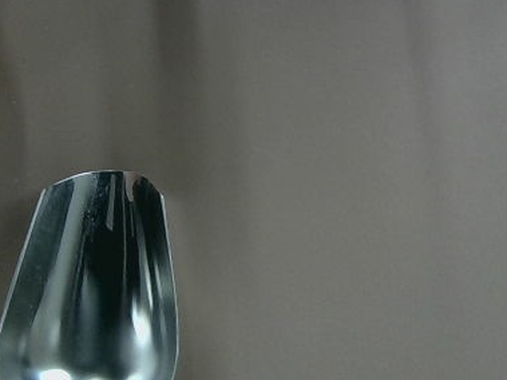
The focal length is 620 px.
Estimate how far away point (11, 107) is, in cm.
38.0
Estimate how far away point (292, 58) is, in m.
0.38
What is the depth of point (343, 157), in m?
0.38
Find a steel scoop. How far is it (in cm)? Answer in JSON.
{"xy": [87, 339], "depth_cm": 33.7}
